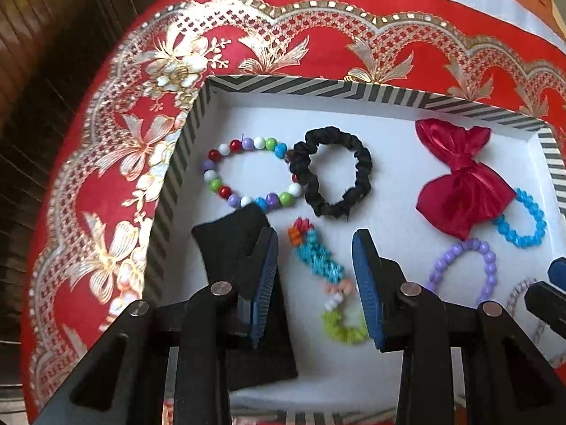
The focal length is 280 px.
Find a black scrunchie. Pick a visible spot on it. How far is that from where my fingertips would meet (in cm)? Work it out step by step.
Where the fingertips would meet: at (312, 245), depth ≈ 13.1 cm
Black scrunchie: at (325, 136), depth ≈ 20.3 cm
Forward = object depth − fingertip depth = 20.3 − 13.1 = 7.2 cm
Right of the fingertips ≈ 0.9 cm
Down from the fingertips ≈ -6.1 cm
Distance = √(forward² + right² + down²) = √(7.2² + 0.9² + (-6.1)²) = 9.5 cm
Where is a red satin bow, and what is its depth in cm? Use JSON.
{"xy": [471, 195], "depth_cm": 18.1}
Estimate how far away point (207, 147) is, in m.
0.201
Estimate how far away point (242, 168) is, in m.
0.204
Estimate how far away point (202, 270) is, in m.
0.168
